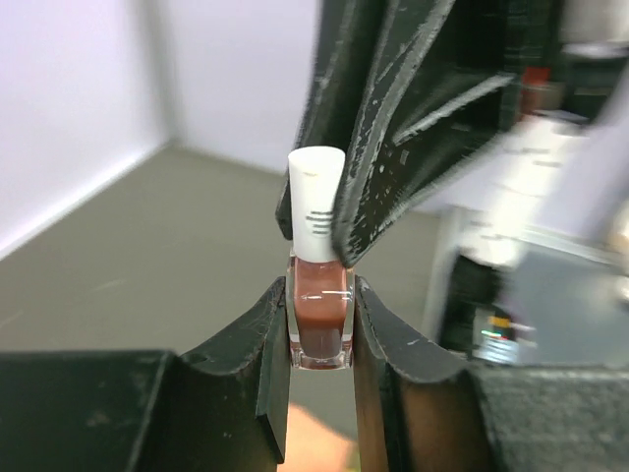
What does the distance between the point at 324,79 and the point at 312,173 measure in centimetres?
3.0

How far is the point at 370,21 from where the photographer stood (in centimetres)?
10.7

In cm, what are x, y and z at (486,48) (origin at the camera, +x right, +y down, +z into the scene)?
(5.2, -5.9, 11.9)

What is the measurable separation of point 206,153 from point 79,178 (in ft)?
0.927

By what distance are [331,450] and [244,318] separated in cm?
38.2

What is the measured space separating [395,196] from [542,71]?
67 millimetres

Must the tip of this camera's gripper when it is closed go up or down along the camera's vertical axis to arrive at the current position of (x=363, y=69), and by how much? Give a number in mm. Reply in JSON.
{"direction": "up", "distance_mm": 68}

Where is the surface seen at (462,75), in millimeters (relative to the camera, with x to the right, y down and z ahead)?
(43, -49, 116)

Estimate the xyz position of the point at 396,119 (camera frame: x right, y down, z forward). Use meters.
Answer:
(0.020, -0.030, 0.099)

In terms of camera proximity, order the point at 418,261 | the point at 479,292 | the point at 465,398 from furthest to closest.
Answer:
the point at 418,261
the point at 479,292
the point at 465,398

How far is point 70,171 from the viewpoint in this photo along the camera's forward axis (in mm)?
768

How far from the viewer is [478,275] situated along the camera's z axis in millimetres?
527

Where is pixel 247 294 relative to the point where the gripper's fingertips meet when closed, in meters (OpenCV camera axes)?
(-0.119, 0.076, 0.480)

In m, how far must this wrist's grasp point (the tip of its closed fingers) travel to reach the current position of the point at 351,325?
0.037

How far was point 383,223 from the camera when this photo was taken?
110 millimetres

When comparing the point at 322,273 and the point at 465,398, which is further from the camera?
the point at 322,273

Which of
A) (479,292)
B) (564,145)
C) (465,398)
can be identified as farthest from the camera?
(479,292)

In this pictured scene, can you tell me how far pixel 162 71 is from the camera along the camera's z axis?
893mm

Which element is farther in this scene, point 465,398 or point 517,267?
point 517,267

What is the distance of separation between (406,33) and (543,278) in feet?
2.450

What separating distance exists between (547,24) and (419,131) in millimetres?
55

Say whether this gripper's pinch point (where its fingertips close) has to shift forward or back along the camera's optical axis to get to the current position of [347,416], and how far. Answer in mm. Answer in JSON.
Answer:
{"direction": "forward", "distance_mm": 347}

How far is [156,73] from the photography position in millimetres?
894

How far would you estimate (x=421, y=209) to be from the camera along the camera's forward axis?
2.920ft

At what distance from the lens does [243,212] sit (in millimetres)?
785

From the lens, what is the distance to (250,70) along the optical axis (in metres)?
0.823

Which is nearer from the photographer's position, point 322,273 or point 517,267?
point 322,273
